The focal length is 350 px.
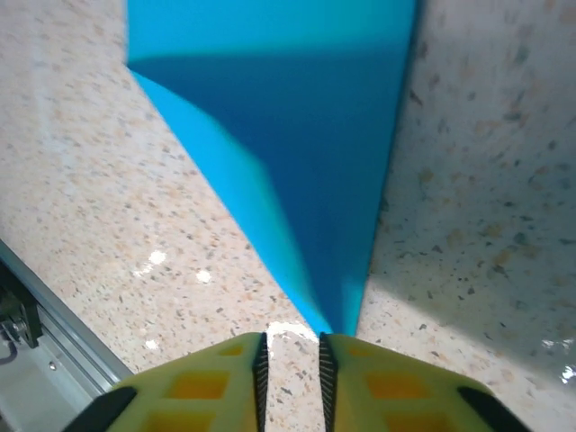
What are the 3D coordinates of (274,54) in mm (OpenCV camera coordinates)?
(-4, -47, 99)

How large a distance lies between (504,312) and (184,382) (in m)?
0.08

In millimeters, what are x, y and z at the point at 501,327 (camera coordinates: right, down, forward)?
(55, 28, 90)

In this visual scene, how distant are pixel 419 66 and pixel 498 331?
0.07 meters

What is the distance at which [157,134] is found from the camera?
0.475 ft

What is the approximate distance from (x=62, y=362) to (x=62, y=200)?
204 mm

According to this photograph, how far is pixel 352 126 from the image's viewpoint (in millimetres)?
93

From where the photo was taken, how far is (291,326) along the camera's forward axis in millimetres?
136

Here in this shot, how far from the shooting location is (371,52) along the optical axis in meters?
0.08

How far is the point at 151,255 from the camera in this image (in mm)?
179

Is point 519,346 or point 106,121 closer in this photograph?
point 519,346

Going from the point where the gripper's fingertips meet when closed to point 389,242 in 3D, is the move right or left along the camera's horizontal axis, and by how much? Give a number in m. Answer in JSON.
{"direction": "right", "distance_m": 0.027}

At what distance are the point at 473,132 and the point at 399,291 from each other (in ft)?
0.16

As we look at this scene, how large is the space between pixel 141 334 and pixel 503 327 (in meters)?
0.20

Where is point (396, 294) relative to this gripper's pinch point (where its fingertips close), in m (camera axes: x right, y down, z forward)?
(0.031, -0.012, 0.012)

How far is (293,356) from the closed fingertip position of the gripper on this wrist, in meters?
0.05

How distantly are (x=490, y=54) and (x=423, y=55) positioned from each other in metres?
0.01

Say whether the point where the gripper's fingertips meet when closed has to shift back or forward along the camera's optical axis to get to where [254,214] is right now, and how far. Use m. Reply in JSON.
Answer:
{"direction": "forward", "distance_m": 0.031}

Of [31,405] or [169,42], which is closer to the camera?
[169,42]

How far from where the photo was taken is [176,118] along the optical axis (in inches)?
5.29

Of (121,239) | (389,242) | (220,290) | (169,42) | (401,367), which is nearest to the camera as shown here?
(401,367)

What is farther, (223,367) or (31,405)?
(31,405)

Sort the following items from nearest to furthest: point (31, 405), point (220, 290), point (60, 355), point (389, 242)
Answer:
point (389, 242) < point (220, 290) < point (60, 355) < point (31, 405)

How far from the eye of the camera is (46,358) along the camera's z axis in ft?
1.19

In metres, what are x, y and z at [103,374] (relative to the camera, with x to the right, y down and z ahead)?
(-0.153, 0.127, 0.286)

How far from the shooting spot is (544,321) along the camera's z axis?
3.29 inches

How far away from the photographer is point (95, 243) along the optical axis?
212mm
